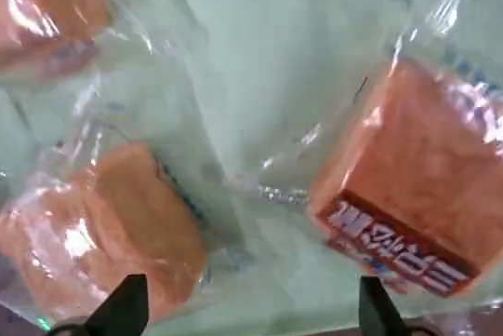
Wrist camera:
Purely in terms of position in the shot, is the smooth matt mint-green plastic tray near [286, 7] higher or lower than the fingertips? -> In the shot, the smooth matt mint-green plastic tray near [286, 7] appears higher than the fingertips.
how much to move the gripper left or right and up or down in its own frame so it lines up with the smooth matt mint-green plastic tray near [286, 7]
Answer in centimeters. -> Move 1.3 cm right and 11.9 cm up.
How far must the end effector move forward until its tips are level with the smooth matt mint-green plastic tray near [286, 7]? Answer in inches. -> Around 0.8 in forward.
